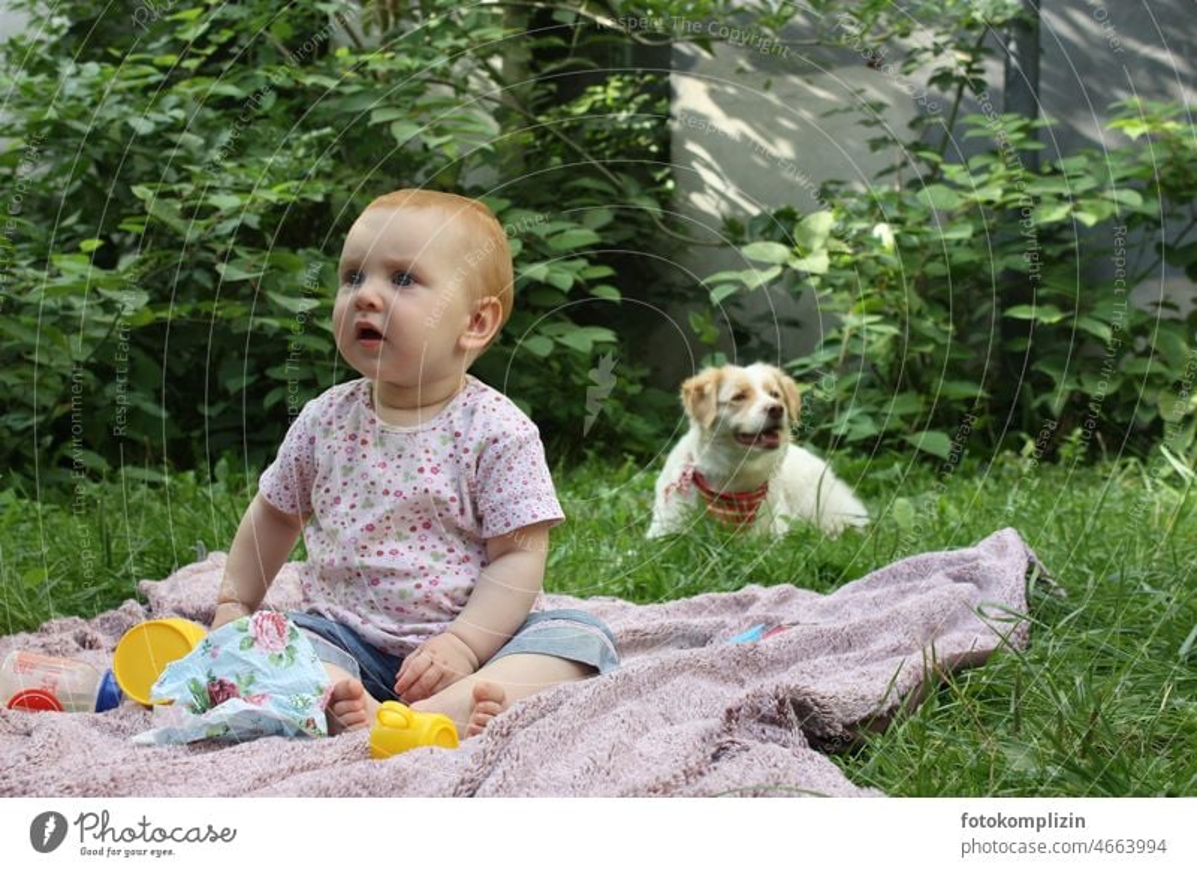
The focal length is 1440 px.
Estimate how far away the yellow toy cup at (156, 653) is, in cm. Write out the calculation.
Edge pixels: (187, 619), (127, 699)
Actual size ≈ 9.6 cm
Apparent size = √((187 − 127)² + (699 − 619)²) = 100 px
Depth = focal length × actual size ÷ apparent size = 1440 × 9.6 ÷ 100 = 138.2 cm
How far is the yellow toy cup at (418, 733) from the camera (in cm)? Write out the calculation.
Edge pixels: (368, 740), (457, 727)
Actual size ≈ 7.3 cm
Apparent size = √((457 − 368)² + (740 − 727)²) = 90 px
Depth = focal length × actual size ÷ apparent size = 1440 × 7.3 ÷ 90 = 116.8 cm
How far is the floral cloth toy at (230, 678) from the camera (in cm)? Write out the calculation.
Edge pixels: (151, 689), (329, 681)
Actual size ≈ 15.3 cm
Apparent size = √((329 − 151)² + (689 − 681)²) = 178 px
Depth = focal length × actual size ÷ apparent size = 1440 × 15.3 ÷ 178 = 123.8 cm
